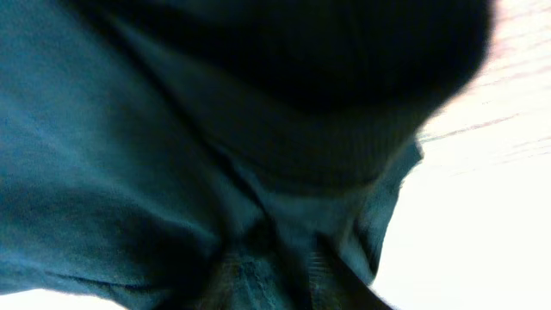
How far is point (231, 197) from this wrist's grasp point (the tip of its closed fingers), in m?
0.038

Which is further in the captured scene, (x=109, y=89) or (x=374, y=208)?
(x=374, y=208)

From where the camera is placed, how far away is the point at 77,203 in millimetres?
136

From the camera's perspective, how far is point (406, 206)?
0.464ft

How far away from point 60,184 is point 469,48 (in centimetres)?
17.7

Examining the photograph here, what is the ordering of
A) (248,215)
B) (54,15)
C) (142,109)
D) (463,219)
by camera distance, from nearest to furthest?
(54,15) → (142,109) → (248,215) → (463,219)

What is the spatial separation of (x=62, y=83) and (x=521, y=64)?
160mm

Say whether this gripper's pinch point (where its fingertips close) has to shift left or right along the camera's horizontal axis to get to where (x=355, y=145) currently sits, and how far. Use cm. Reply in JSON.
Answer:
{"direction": "right", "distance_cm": 3.2}

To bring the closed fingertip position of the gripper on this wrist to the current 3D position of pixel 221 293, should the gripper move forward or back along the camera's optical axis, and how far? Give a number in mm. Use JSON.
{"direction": "back", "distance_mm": 36}

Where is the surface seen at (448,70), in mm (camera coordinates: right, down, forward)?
(60, -29, 95)

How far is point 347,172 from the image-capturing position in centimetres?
11.5

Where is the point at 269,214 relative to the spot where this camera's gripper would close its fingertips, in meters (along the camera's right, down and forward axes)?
(-0.001, -0.008, 0.029)

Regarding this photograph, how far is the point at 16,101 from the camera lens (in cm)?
10.2

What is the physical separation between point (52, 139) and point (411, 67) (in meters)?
0.140

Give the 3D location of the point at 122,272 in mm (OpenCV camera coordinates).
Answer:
(-82, 65, 152)

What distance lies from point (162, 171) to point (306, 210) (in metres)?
0.064

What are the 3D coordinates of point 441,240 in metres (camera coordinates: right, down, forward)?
(0.097, 0.050, 0.160)

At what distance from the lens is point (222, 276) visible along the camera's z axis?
0.067 meters

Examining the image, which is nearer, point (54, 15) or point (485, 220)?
point (54, 15)

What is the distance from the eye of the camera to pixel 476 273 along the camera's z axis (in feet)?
0.601

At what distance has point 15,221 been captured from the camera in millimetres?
139

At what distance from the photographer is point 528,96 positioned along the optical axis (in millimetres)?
103

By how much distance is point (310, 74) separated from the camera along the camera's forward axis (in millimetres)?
97

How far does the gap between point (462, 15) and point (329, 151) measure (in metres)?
0.061

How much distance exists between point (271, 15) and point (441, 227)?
14.2 cm

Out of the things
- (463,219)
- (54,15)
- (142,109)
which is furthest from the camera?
(463,219)
